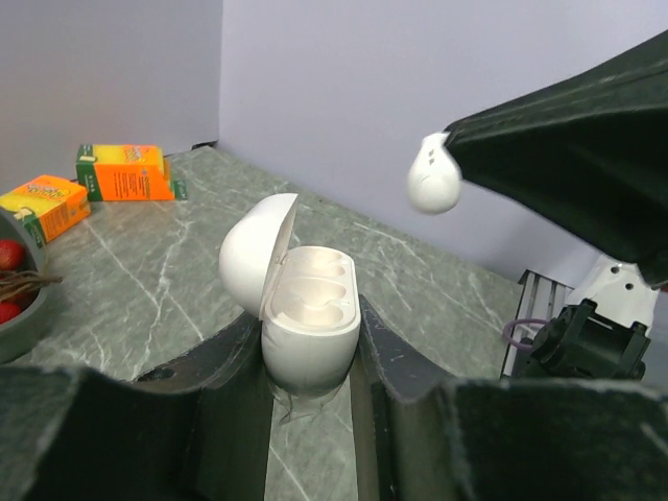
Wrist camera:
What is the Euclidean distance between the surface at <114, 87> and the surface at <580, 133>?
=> 767 millimeters
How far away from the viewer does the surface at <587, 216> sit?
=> 133 millimeters
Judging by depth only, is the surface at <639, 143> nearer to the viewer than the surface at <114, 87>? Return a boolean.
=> true
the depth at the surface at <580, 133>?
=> 111 millimeters
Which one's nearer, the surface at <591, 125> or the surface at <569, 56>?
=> the surface at <591, 125>
